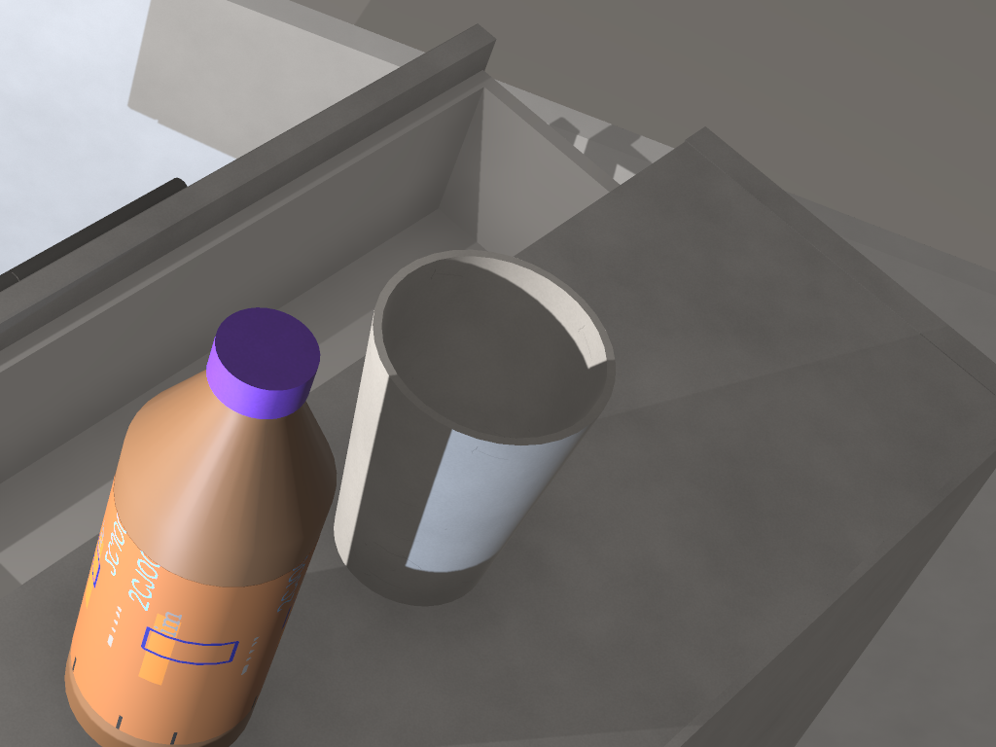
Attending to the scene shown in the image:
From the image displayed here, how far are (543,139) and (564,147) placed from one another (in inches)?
0.41

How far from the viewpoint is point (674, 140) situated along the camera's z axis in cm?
307.9

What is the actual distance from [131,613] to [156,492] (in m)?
0.05

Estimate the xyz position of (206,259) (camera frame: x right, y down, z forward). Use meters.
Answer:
(-0.120, -0.047, 0.972)

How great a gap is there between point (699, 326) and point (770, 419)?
0.169 feet

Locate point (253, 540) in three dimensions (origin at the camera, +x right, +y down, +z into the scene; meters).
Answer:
(-0.070, 0.048, 0.677)

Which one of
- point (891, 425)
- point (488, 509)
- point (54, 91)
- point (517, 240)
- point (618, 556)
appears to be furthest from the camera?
point (54, 91)

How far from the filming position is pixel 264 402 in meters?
0.65

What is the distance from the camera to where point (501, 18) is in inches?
123.52

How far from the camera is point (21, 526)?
95.6cm

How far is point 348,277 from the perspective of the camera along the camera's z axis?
3.585 ft

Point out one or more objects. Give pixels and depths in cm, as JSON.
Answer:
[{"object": "cup", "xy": [482, 377], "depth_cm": 83.3}]

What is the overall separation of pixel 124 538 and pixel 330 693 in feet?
0.44

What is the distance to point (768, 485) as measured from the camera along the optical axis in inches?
36.22

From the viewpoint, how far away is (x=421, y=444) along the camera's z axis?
0.76 meters

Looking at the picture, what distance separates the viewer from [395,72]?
1.04m

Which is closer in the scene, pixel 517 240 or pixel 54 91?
pixel 517 240

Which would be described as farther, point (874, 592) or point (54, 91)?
point (54, 91)
